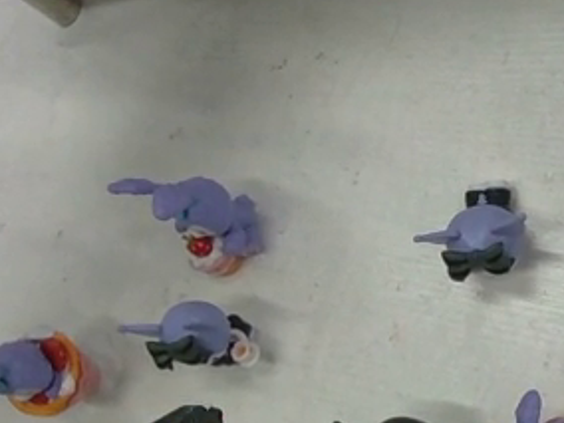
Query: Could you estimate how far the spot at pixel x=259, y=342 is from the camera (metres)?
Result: 0.432 m
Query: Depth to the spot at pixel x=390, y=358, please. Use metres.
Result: 0.391 m
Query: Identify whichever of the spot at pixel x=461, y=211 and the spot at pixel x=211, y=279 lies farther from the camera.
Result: the spot at pixel x=211, y=279
